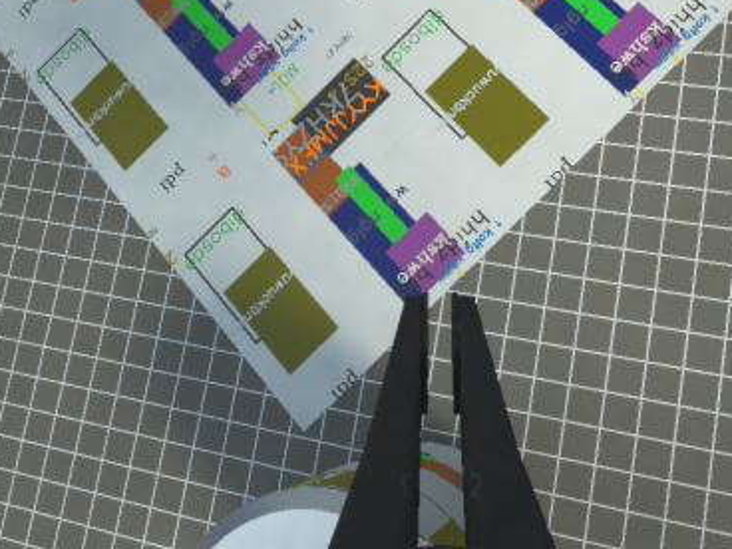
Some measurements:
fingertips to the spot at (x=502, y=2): 20.4 centimetres
